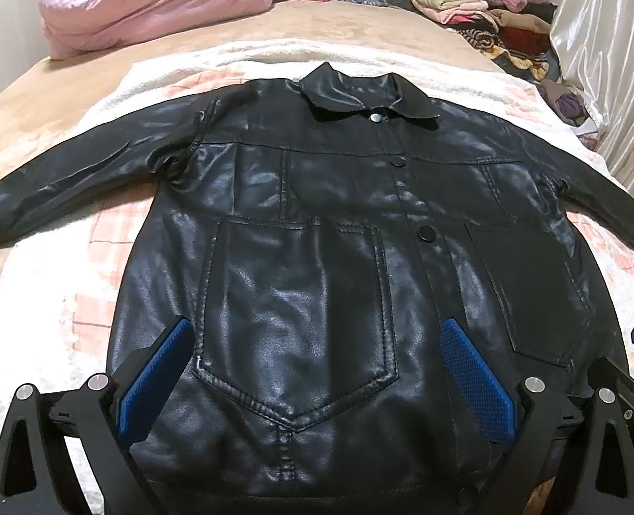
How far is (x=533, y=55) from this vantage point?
1.19 meters

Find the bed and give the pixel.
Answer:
(12, 131)

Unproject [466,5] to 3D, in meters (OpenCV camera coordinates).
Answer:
(0.819, -1.345, 1.054)

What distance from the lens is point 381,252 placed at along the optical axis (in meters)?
0.23

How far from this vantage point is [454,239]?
249mm

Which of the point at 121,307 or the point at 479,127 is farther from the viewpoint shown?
the point at 479,127

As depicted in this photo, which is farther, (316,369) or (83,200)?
(83,200)

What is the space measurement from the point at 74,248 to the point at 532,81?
2.11 metres

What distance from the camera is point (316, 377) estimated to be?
0.17 meters

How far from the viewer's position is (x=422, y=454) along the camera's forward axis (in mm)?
149

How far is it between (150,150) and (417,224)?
26.6 cm

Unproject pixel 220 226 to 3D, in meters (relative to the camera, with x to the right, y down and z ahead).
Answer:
(-0.075, -0.024, 0.227)

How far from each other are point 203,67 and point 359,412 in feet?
1.73

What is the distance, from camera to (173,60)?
0.47 meters

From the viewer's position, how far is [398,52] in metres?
0.63

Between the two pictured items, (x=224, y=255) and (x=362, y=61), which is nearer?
(x=224, y=255)

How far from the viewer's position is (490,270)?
0.23 metres

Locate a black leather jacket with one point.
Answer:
(316, 269)

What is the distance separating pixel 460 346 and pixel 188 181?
0.861ft
